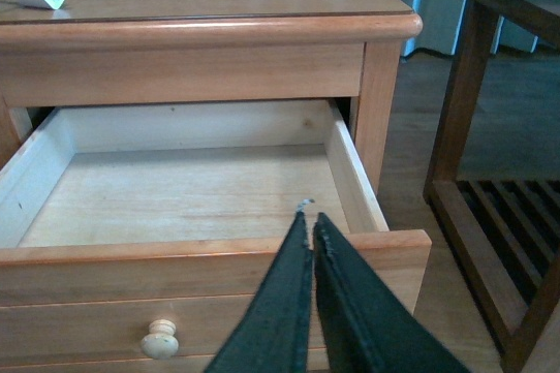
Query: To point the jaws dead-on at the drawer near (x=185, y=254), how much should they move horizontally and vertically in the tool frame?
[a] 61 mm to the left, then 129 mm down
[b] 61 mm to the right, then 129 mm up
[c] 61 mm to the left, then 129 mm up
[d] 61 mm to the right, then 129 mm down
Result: [a] 61 mm to the left, then 129 mm down
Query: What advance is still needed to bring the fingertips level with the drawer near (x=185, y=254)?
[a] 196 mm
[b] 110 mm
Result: [b] 110 mm
